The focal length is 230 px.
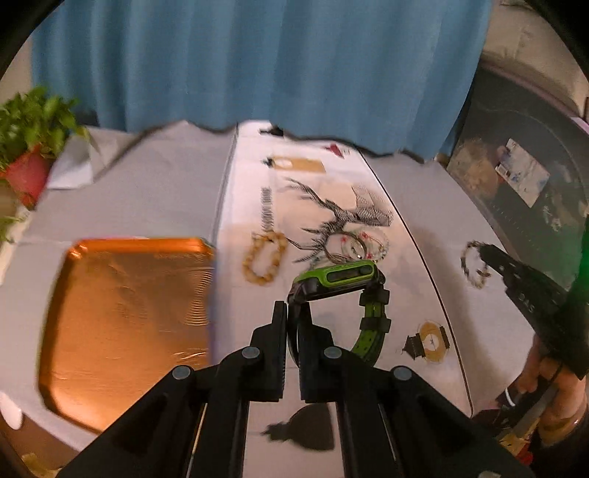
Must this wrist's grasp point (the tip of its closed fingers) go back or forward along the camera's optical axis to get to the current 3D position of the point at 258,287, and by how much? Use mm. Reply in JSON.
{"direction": "forward", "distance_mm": 131}

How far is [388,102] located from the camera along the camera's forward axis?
0.412 metres

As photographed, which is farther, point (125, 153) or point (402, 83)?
point (125, 153)

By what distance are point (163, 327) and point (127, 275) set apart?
94 millimetres

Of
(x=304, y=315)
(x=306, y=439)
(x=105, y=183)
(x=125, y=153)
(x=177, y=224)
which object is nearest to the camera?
(x=304, y=315)

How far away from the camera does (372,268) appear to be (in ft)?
0.358

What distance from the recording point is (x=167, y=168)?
0.388 m

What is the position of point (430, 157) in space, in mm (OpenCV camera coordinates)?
(430, -289, 572)

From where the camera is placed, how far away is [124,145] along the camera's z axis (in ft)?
1.291

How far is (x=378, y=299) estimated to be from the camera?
0.389 ft

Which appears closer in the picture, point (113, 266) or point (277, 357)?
point (277, 357)

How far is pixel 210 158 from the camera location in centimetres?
42.7

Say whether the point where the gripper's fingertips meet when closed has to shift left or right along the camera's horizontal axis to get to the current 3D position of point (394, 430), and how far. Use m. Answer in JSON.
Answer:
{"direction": "right", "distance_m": 0.032}

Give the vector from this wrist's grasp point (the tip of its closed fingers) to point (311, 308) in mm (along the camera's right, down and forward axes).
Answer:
(22, 33, 124)

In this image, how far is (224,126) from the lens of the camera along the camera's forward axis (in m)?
0.480

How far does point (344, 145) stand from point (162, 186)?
46.5 centimetres

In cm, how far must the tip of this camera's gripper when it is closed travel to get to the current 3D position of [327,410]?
14.0

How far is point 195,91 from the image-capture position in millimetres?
415

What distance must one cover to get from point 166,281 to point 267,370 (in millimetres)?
222

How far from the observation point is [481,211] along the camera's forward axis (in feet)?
1.603

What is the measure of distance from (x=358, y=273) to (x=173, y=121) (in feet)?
2.064

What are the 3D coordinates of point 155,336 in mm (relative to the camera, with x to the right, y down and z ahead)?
(-149, 95, 199)

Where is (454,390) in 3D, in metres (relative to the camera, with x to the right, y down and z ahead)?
(0.212, 0.186, 0.196)

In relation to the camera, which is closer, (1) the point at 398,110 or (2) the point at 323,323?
(2) the point at 323,323

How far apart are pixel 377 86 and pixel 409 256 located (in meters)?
0.392

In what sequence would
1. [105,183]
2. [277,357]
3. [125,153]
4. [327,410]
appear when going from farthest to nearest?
[125,153]
[105,183]
[327,410]
[277,357]

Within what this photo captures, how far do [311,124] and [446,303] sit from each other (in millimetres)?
465
